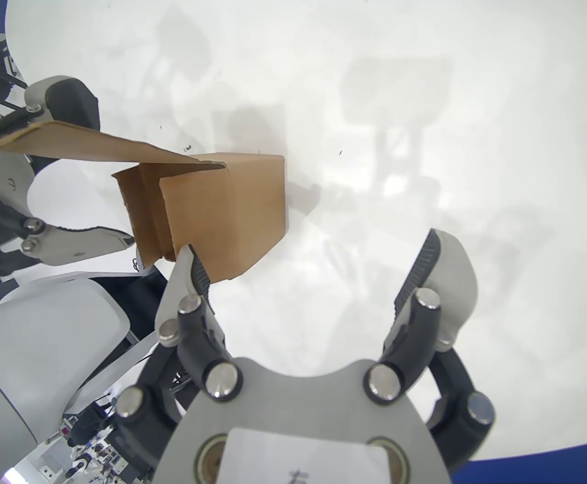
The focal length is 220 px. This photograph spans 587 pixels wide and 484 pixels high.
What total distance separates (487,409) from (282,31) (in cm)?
23.6

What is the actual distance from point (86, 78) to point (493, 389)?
1.914ft

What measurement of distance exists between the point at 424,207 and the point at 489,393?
20.1 centimetres

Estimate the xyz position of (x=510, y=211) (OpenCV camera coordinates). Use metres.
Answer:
(0.143, -0.013, 0.149)

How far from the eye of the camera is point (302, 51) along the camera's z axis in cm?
16.1

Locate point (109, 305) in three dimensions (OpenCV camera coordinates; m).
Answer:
(-0.362, 0.143, 0.386)

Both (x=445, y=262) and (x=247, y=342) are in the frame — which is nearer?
(x=445, y=262)

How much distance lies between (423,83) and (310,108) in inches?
3.12

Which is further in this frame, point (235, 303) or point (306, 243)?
point (235, 303)

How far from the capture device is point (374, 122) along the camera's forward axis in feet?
0.529

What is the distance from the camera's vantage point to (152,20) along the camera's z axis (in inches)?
7.68

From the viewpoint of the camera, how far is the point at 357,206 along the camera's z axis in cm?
18.8

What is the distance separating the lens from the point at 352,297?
22.2 centimetres

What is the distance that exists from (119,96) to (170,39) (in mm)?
107

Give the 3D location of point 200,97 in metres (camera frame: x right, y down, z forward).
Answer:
(-0.098, -0.128, 0.206)

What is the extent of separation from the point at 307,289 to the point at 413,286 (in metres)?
0.166

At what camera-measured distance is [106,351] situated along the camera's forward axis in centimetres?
35.0

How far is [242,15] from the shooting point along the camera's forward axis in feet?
0.547

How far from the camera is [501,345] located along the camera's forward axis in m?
0.183

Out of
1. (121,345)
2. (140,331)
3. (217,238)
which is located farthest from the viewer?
(140,331)

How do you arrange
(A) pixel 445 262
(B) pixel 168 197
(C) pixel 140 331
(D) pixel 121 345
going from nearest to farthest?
(A) pixel 445 262, (B) pixel 168 197, (D) pixel 121 345, (C) pixel 140 331

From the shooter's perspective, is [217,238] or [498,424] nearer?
[217,238]

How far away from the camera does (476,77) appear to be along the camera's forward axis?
0.131 metres
